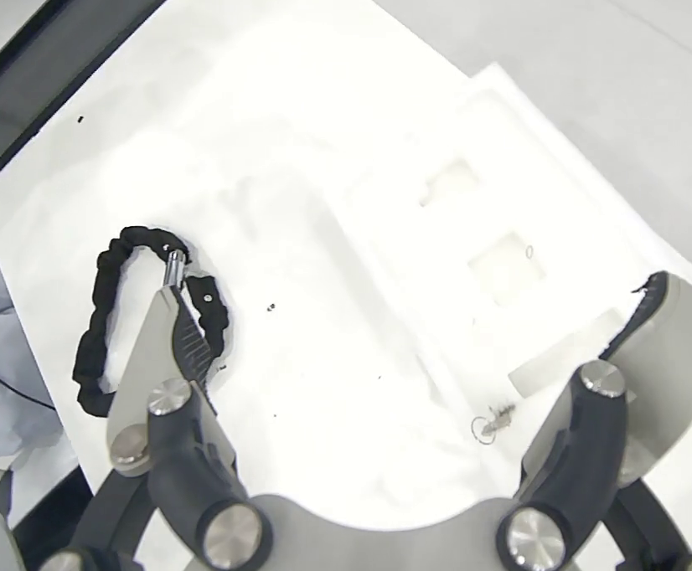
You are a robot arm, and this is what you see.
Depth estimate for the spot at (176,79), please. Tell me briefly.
I'd estimate 52.1 cm.

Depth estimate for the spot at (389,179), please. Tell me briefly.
I'd estimate 35.8 cm.

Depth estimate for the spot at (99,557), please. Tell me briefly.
I'd estimate 7.9 cm.

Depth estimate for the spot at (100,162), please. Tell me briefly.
I'd estimate 54.7 cm.

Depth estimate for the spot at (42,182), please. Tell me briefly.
I'd estimate 58.2 cm.

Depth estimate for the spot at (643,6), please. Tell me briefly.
I'd estimate 85.8 cm.

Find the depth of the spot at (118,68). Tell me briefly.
It's roughly 56.5 cm from the lens.

